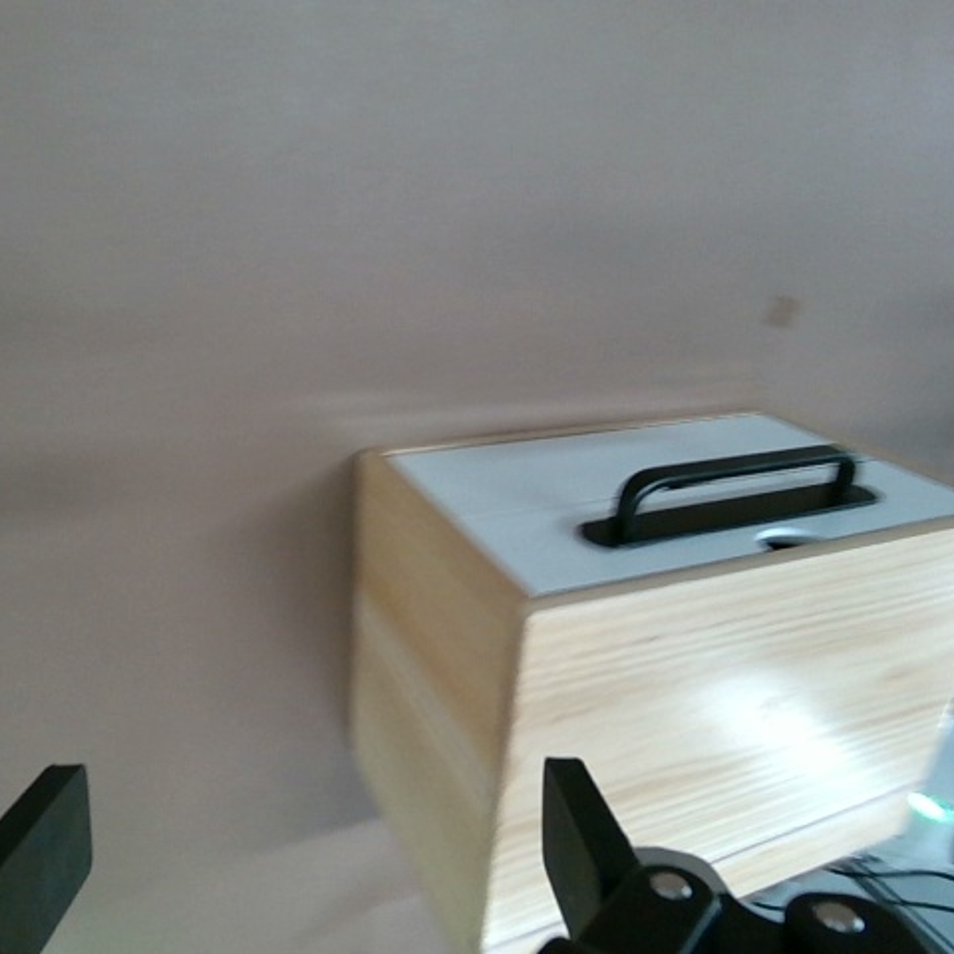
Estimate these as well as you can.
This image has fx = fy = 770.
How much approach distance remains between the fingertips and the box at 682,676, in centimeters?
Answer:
21.3 cm.
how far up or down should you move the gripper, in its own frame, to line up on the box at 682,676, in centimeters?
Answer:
5.1 cm down.
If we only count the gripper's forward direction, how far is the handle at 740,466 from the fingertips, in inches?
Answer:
10.1 in.
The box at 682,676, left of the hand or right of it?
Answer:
Right.
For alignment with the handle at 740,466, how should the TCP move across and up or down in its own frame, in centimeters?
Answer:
21.1 cm right, then 5.1 cm up.
